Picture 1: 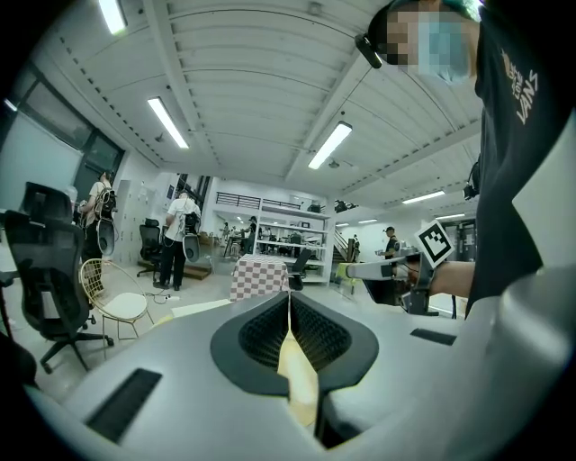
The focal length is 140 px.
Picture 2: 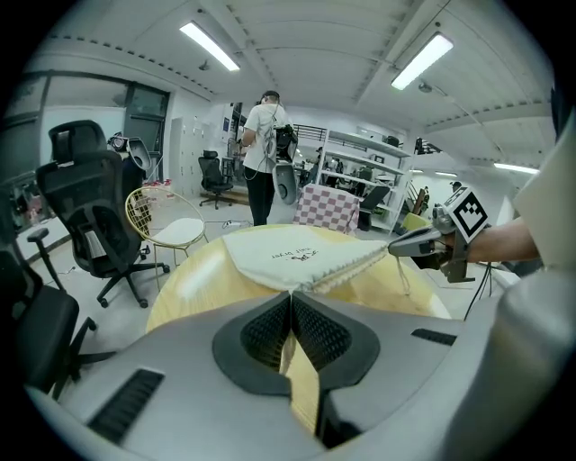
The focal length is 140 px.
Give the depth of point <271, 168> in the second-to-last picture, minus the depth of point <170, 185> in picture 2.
1.34m
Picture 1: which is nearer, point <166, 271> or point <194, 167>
point <166, 271>
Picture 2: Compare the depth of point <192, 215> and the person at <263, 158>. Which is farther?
point <192, 215>
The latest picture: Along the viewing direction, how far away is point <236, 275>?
0.23m
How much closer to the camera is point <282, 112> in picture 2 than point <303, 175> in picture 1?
2.60m
